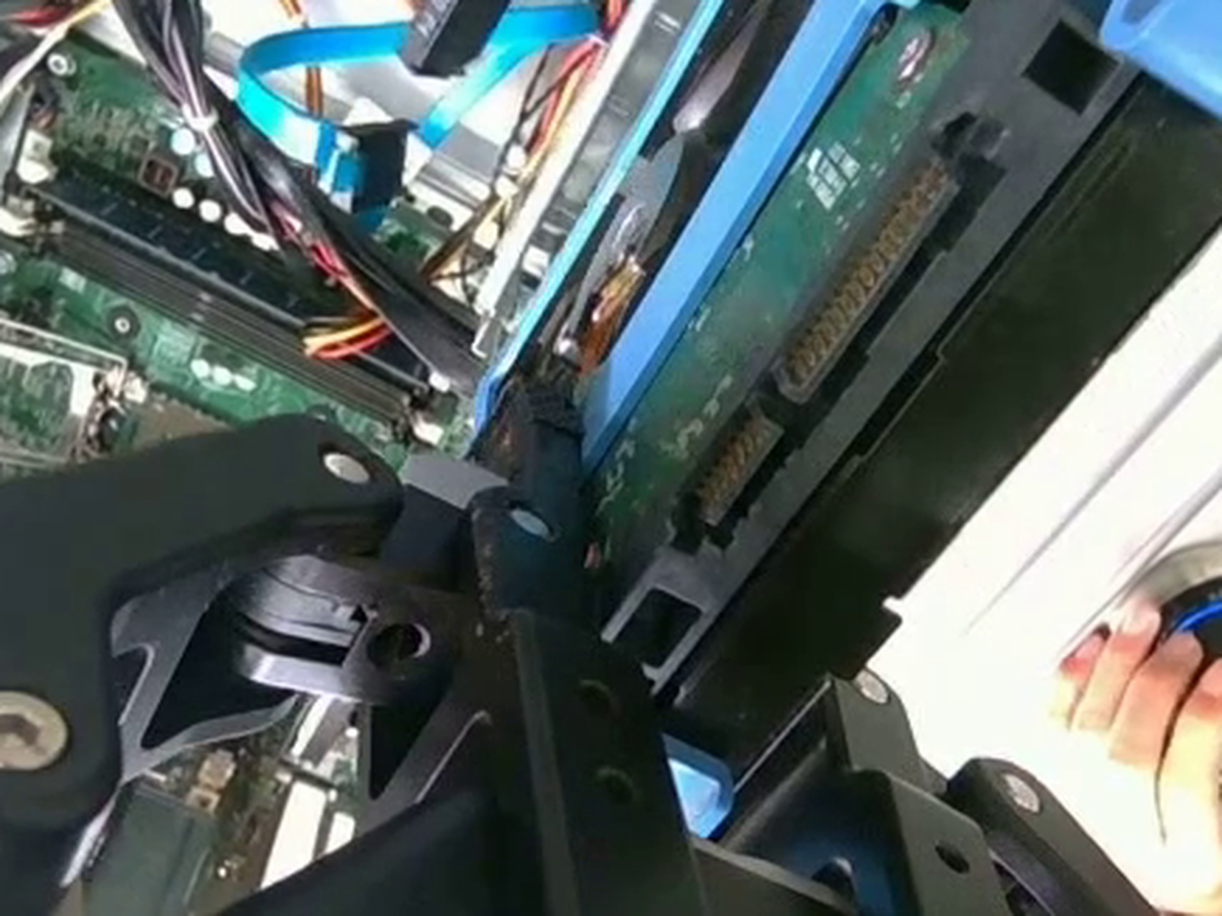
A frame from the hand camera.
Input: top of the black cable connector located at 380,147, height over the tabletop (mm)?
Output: Approx. 184 mm
